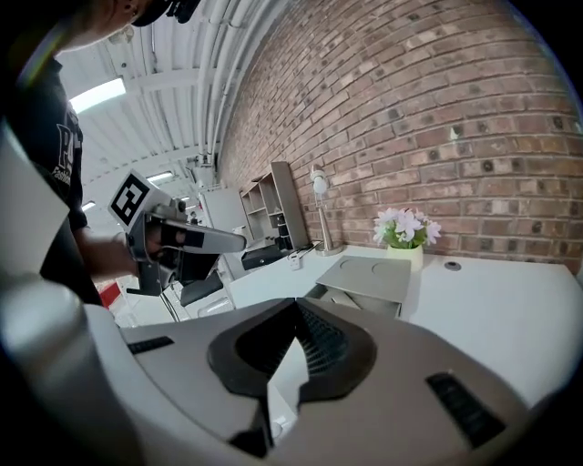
The distance from the camera to point <345, 124> comes out to 48.3 cm.
Seen from the camera, point <227, 173> lies at a depth of 251.0 cm.
Seen from the camera, point <344, 313> lies at a depth of 8.0 cm.
Between point <201, 154> and point <315, 230>, the one that lies farther from the camera is point <201, 154>.
The estimated depth of point <405, 150> from the camera is 35.3 cm.
